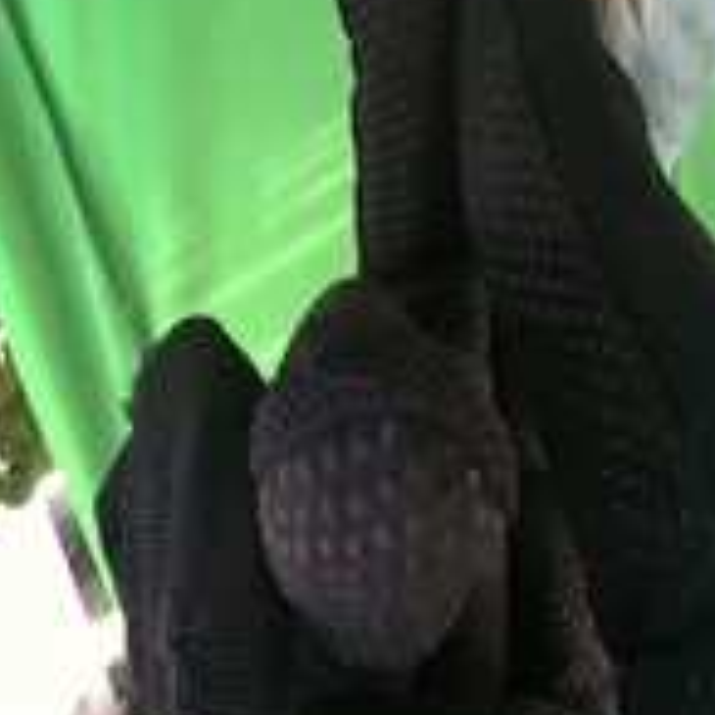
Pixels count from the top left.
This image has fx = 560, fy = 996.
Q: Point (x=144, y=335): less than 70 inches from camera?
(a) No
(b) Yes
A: b
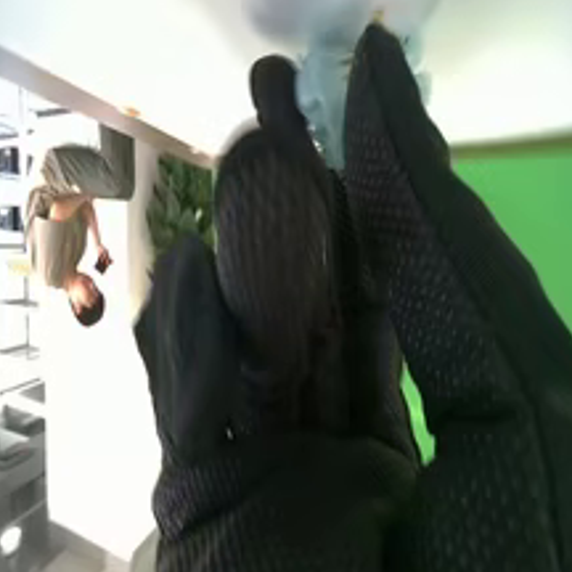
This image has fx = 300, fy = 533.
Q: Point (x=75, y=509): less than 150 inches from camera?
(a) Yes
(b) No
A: a
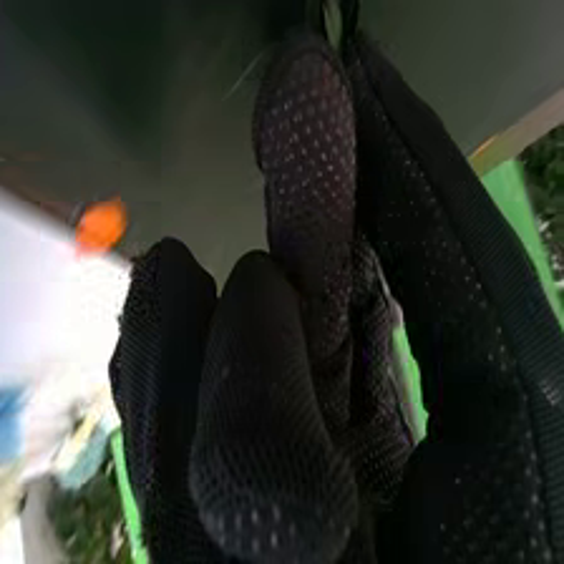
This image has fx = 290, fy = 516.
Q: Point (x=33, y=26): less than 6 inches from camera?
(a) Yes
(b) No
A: a
